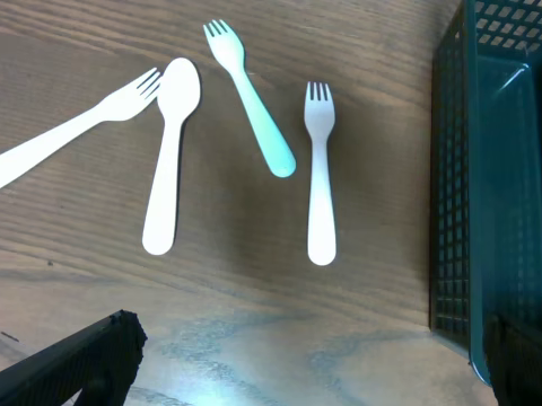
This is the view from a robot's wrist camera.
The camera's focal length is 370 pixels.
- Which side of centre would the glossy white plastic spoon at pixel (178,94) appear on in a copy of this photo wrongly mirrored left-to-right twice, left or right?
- Left.
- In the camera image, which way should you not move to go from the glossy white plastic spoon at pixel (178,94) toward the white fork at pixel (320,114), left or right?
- Left.
